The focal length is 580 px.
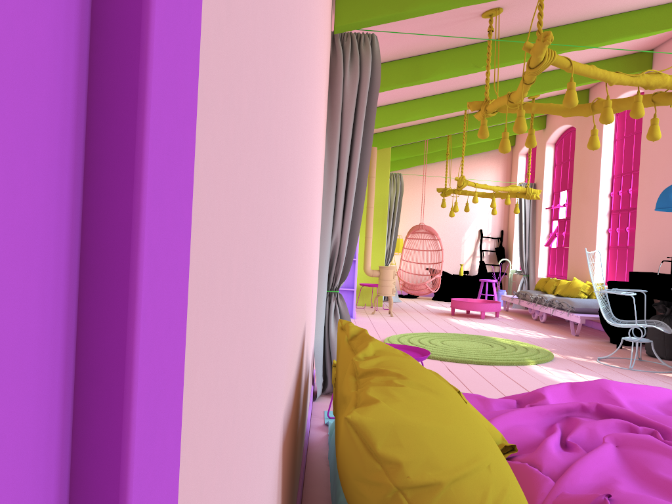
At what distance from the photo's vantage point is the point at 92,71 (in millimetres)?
214

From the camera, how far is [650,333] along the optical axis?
6.88m

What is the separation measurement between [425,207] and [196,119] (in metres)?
14.4

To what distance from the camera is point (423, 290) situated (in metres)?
10.5

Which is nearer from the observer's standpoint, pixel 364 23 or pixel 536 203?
pixel 364 23

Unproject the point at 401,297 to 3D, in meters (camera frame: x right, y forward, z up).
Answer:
(1.54, 13.70, -0.92)

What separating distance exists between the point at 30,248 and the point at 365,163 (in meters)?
4.38

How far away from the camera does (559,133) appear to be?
38.9ft

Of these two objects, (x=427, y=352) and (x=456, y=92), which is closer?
(x=427, y=352)

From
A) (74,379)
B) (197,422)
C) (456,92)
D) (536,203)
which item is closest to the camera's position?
(74,379)

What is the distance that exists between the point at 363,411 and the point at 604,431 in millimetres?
1632

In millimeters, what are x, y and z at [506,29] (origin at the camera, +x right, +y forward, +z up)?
(1742, 5929, 2332)

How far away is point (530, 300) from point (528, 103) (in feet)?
19.0

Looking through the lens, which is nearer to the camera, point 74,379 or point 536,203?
point 74,379

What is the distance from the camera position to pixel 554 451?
6.81 ft

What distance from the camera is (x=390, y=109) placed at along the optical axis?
26.9 feet

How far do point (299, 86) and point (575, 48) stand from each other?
6.00 meters

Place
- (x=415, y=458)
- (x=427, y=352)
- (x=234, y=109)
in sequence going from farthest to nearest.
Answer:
1. (x=427, y=352)
2. (x=415, y=458)
3. (x=234, y=109)

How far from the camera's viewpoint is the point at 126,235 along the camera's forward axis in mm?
215

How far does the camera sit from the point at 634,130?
902cm

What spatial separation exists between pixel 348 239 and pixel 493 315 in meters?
6.84

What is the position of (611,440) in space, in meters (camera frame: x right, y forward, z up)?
(1.04, 2.20, -0.68)

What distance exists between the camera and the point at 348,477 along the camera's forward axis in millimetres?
1277
